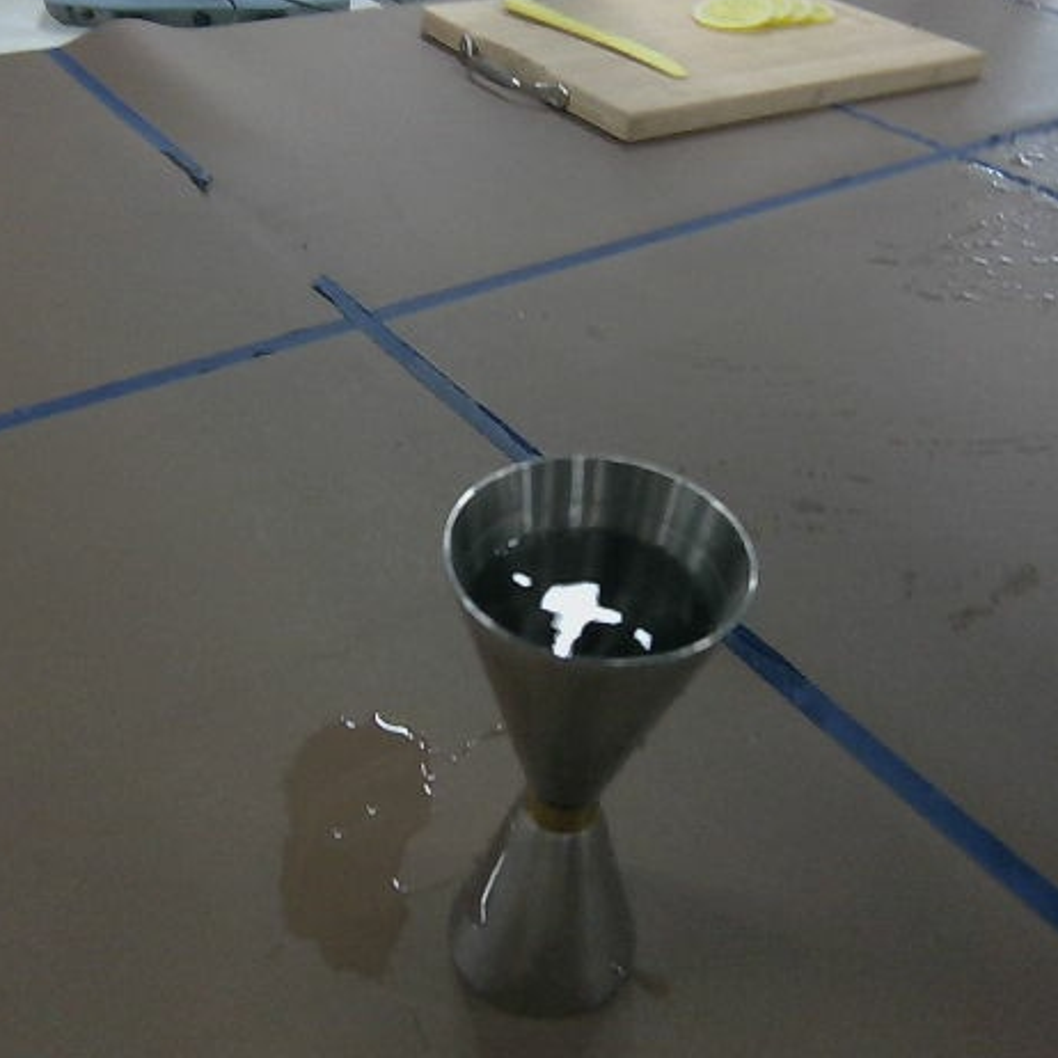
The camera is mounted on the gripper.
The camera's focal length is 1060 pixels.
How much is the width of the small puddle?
About 29 mm.

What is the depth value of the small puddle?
About 256 mm.

